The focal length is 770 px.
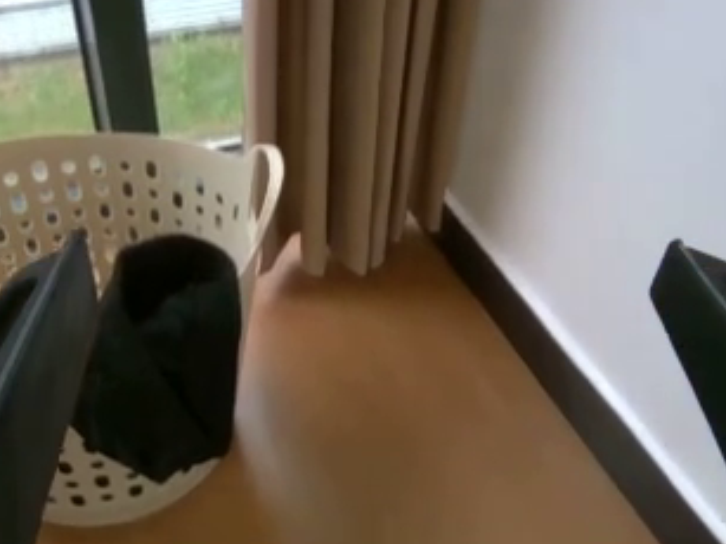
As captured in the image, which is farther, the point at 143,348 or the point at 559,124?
the point at 559,124

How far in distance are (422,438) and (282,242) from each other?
361mm

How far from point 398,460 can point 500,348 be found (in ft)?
0.805

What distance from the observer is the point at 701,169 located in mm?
741

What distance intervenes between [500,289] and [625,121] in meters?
0.350

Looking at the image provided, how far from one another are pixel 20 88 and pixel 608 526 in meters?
1.040

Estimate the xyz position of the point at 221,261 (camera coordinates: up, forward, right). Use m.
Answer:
(0.010, 0.680, -0.127)

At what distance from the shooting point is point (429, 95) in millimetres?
1101

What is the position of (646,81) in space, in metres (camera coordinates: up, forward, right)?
(0.187, 0.777, 0.279)

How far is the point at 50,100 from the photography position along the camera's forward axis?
1196 millimetres

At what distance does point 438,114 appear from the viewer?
3.645 feet

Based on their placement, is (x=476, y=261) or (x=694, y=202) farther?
(x=476, y=261)

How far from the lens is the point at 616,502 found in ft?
3.002

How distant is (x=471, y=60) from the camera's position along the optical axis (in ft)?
3.468

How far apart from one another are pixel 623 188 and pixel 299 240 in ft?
1.562

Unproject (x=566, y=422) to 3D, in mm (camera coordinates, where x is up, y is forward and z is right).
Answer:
(-196, 1005, 264)

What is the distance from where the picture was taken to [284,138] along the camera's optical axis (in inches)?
40.39

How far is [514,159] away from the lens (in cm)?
102.4

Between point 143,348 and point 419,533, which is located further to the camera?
point 419,533

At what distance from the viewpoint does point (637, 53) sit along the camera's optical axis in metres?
0.778

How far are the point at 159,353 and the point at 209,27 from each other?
26.16 inches
